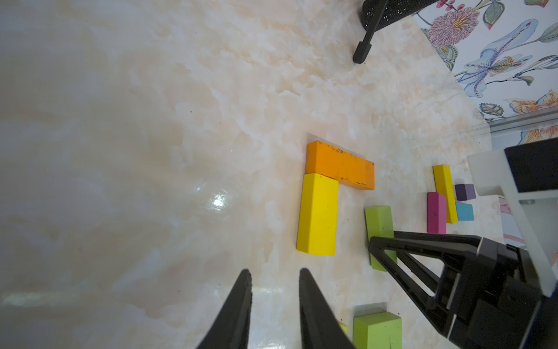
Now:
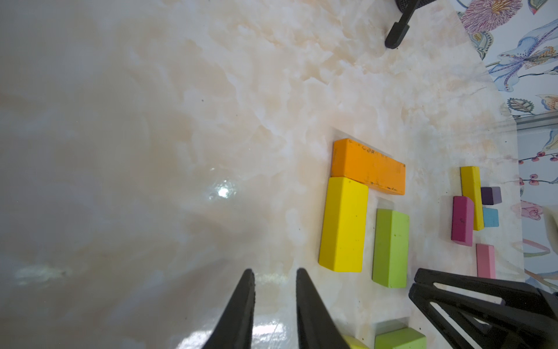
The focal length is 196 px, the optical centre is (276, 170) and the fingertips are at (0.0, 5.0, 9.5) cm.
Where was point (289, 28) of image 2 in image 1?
[264, 50]
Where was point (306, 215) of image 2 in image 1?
[284, 207]
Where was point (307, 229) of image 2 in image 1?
[285, 219]
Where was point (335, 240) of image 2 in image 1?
[309, 227]
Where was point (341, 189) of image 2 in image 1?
[313, 183]
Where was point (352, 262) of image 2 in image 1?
[325, 246]
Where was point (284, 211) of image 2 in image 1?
[263, 203]
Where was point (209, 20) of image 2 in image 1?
[195, 47]
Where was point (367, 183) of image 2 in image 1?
[337, 178]
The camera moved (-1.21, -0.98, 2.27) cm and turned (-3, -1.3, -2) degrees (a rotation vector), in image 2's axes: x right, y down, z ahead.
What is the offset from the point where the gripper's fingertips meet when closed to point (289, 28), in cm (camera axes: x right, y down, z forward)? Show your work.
Match in image 1: (264, 50)
Lens distortion: small
Without the rotation = (264, 50) rotated by (3, 1.3, 2) degrees = (273, 35)
Disparity in x = 273 - 289 = -16 px
Pixels from centre = 273 - 276 = -3 px
Depth = (focal length × move right - pixels from centre × move ahead) / disparity = (196 × (-1.21) - (-3) × 2.27) / (-16) = (-237.16 - (-6.81)) / (-16) = -230.35 / (-16) = 14.4 cm
Right of the camera ≈ 0.9 cm
Down from the camera ≈ -9.8 cm
Offset = (right, down, depth) - fingertips = (0.9, -9.8, 14.4) - (0.0, 5.0, 9.5) = (0.9, -14.8, 4.9) cm
If I closed now, would that point be between the fingertips? no
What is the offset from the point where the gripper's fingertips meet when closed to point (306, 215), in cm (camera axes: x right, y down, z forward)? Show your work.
Match in image 1: (284, 207)
Lens distortion: small
Without the rotation = (284, 207) rotated by (3, 1.3, 2) degrees = (287, 197)
Disparity in x = 287 - 306 = -19 px
Pixels from centre = 287 - 276 = 11 px
Depth = (focal length × move right - pixels from centre × move ahead) / disparity = (196 × (-1.21) - 11 × 2.27) / (-19) = (-237.16 - 24.97) / (-19) = -262.13 / (-19) = 13.8 cm
Right of the camera ≈ 2.1 cm
Down from the camera ≈ 2.9 cm
Offset = (right, down, depth) - fingertips = (2.1, 2.9, 13.8) - (0.0, 5.0, 9.5) = (2.1, -2.1, 4.3) cm
If I closed now, would that point be between the fingertips? no
